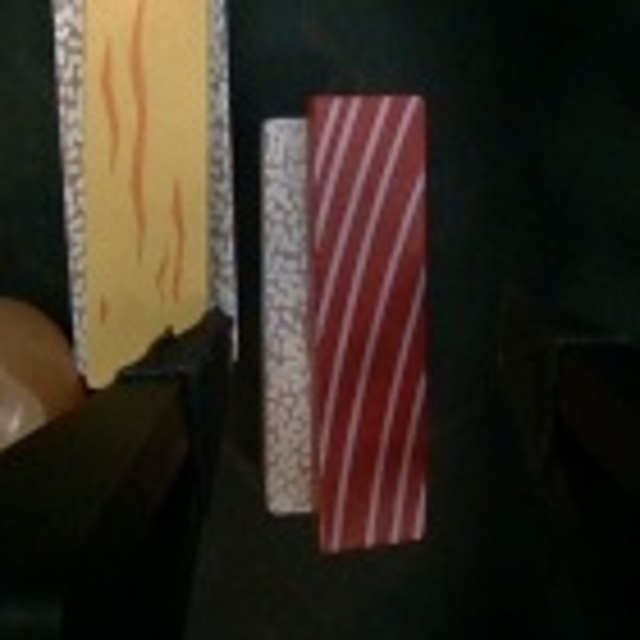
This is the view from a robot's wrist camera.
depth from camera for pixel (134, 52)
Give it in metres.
0.137 m.
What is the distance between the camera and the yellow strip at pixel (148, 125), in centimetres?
Somewhere near 14.0 cm.
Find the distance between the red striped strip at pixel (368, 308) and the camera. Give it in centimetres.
Depth: 15.6 cm.
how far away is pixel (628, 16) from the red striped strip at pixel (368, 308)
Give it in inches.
About 3.8 in, straight-line.
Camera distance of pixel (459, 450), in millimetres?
Close to 194 mm.
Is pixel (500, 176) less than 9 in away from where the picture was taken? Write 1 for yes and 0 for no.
1
